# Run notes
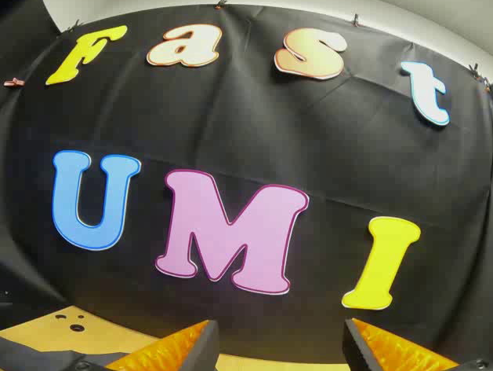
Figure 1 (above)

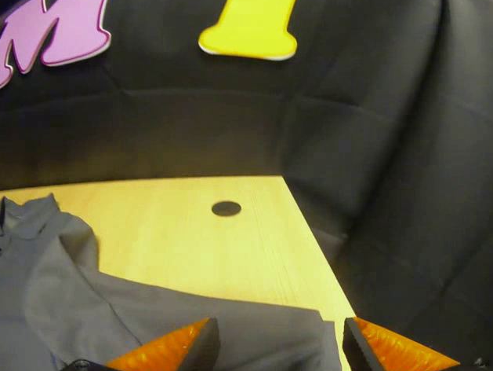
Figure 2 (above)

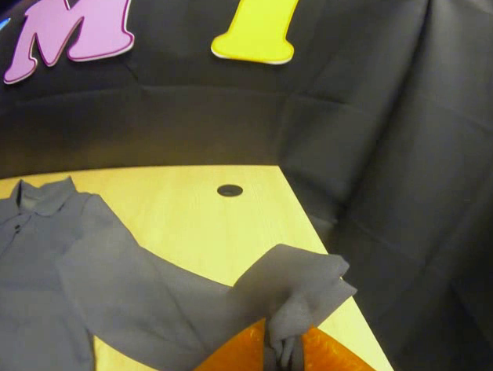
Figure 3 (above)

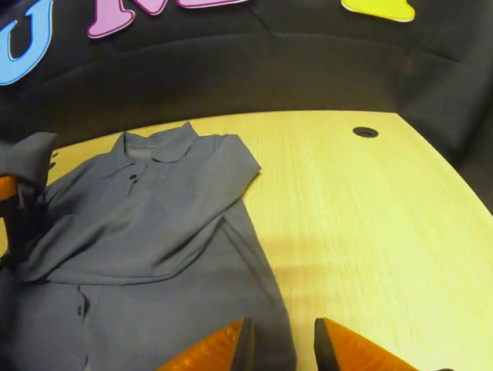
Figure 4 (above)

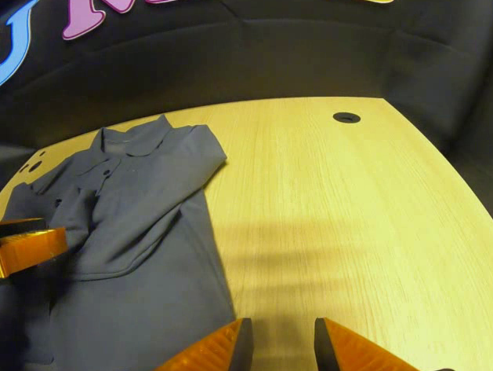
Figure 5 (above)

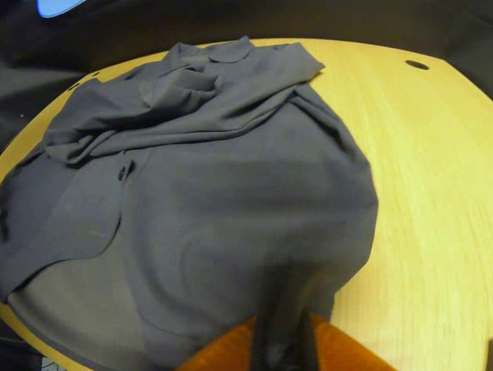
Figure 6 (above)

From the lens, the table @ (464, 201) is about 164 millimeters away.
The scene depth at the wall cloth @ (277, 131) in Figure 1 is 648 millimeters.
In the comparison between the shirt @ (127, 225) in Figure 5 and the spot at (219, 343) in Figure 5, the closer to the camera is the spot at (219, 343) in Figure 5.
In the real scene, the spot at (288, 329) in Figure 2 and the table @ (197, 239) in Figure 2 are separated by 196 millimeters, point to point.
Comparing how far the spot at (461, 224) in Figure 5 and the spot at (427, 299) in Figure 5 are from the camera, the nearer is the spot at (427, 299) in Figure 5.
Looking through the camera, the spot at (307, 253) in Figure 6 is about 159 millimeters away.
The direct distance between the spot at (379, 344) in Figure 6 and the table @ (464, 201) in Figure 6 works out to 162 millimeters.
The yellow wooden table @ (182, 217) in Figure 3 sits 405 millimeters from the camera.
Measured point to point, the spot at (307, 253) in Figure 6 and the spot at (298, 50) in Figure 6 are 373 millimeters apart.
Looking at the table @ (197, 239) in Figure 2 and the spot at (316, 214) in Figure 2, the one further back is the spot at (316, 214) in Figure 2.
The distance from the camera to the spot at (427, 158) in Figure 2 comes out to 350 millimeters.
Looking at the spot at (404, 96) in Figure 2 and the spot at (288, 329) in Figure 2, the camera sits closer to the spot at (288, 329) in Figure 2.
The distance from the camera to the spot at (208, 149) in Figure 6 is 252 millimeters.
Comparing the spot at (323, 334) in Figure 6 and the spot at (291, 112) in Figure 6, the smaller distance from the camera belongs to the spot at (323, 334) in Figure 6.
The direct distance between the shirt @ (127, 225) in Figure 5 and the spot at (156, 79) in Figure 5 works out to 416 millimeters.
